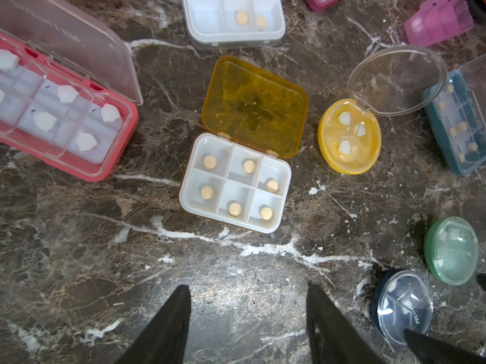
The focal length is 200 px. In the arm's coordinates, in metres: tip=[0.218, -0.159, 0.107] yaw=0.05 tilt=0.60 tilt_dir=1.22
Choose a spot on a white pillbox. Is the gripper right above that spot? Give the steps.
White pillbox: pixel (235, 183)
Where the gripper would land: (218, 248)
Error right in the picture ≈ 0.013 m
Error up in the picture ≈ 0.056 m
Picture right, in the arm's axes = (cos(yaw), sin(yaw)) = (cos(0.05), sin(0.05)) = (0.999, 0.050)
Picture up, in the arm's axes = (-sin(yaw), cos(yaw)) = (-0.050, 0.999)
Move = error right × picture right + error up × picture up = 0.013 × (0.999, 0.050) + 0.056 × (-0.050, 0.999) = (0.010, 0.057) m
Goal = tip + move = (0.218, -0.159) + (0.010, 0.057) = (0.228, -0.102) m
Length of the move = √(0.010² + 0.057²) = 0.058 m
Lined up (within 0.02 m)? 0.058 ≥ 0.02, so no
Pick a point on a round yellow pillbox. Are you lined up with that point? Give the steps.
Round yellow pillbox: pixel (349, 135)
Where the gripper would land: (218, 248)
Error right in the picture ≈ 0.141 m
Error up in the picture ≈ 0.109 m
Picture right, in the arm's axes = (cos(yaw), sin(yaw)) = (cos(0.05), sin(0.05)) = (0.999, 0.050)
Picture up, in the arm's axes = (-sin(yaw), cos(yaw)) = (-0.050, 0.999)
Move = error right × picture right + error up × picture up = 0.141 × (0.999, 0.050) + 0.109 × (-0.050, 0.999) = (0.135, 0.116) m
Goal = tip + move = (0.218, -0.159) + (0.135, 0.116) = (0.353, -0.043) m
Length of the move = √(0.135² + 0.116²) = 0.178 m
Lined up (within 0.02 m)? 0.178 ≥ 0.02, so no
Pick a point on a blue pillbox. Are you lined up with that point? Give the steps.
Blue pillbox: pixel (456, 123)
Where the gripper would land: (218, 248)
Error right in the picture ≈ 0.303 m
Error up in the picture ≈ 0.135 m
Picture right, in the arm's axes = (cos(yaw), sin(yaw)) = (cos(0.05), sin(0.05)) = (0.999, 0.050)
Picture up, in the arm's axes = (-sin(yaw), cos(yaw)) = (-0.050, 0.999)
Move = error right × picture right + error up × picture up = 0.303 × (0.999, 0.050) + 0.135 × (-0.050, 0.999) = (0.296, 0.150) m
Goal = tip + move = (0.218, -0.159) + (0.296, 0.150) = (0.514, -0.009) m
Length of the move = √(0.296² + 0.150²) = 0.332 m
Lined up (within 0.02 m)? 0.332 ≥ 0.02, so no
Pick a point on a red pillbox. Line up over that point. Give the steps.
Red pillbox: pixel (46, 107)
Where the gripper would land: (218, 248)
Error right in the picture ≈ -0.135 m
Error up in the picture ≈ 0.109 m
Picture right, in the arm's axes = (cos(yaw), sin(yaw)) = (cos(0.05), sin(0.05)) = (0.999, 0.050)
Picture up, in the arm's axes = (-sin(yaw), cos(yaw)) = (-0.050, 0.999)
Move = error right × picture right + error up × picture up = -0.135 × (0.999, 0.050) + 0.109 × (-0.050, 0.999) = (-0.140, 0.102) m
Goal = tip + move = (0.218, -0.159) + (-0.140, 0.102) = (0.078, -0.057) m
Length of the move = √((-0.140)² + 0.102²) = 0.173 m
Lined up already (within 0.02 m)? 0.173 ≥ 0.02, so no
